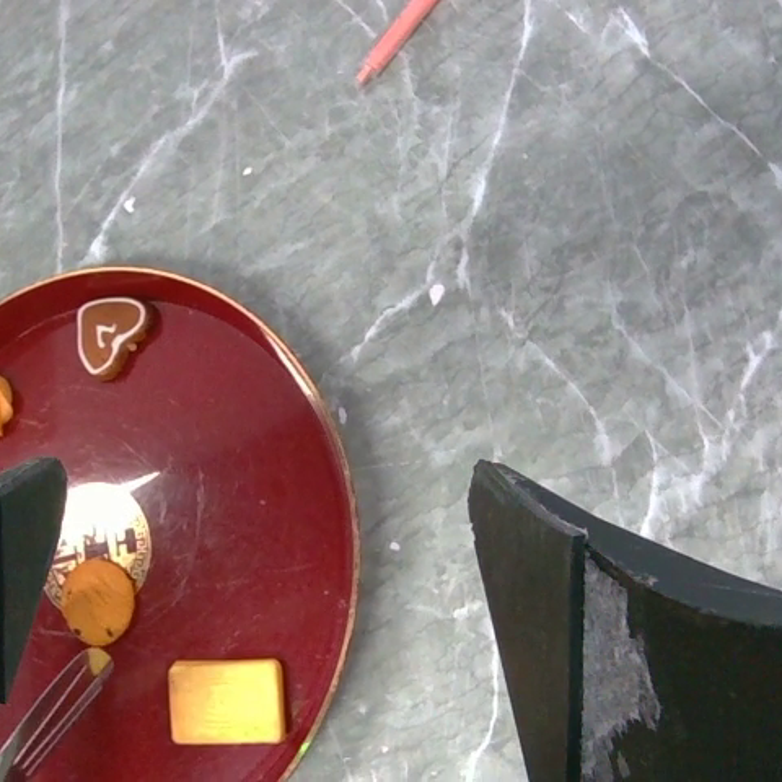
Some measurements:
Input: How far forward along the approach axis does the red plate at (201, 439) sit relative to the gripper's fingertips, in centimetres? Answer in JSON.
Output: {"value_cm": 13.5}
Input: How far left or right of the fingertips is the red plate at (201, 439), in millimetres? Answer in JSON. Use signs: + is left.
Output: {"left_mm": 43}
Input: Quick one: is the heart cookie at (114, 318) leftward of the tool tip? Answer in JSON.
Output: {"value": true}
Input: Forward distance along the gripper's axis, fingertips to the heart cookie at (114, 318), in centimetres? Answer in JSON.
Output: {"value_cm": 19.9}
